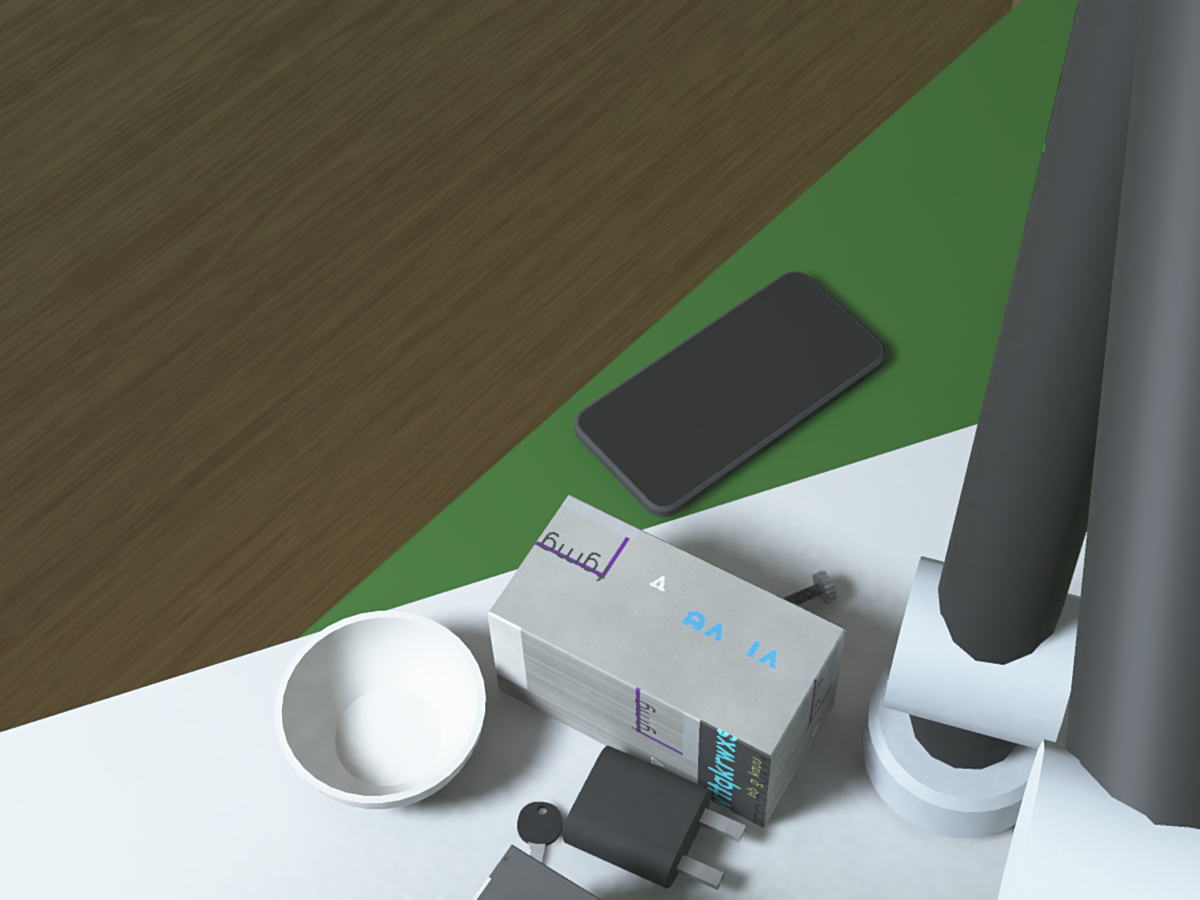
The distance of the key at [539, 827] from the phone at [728, 393] is about 23 cm.
The distance of the plug at [645, 820] from the box at [666, 657] is about 7 cm.
The distance of the surface at [594, 815] from the surface at [746, 86] is about 96 cm.
The distance of the surface at [908, 196] from the surface at [577, 377] is about 75 cm.
The distance of the surface at [952, 353] from the surface at [919, 745] is about 22 cm.
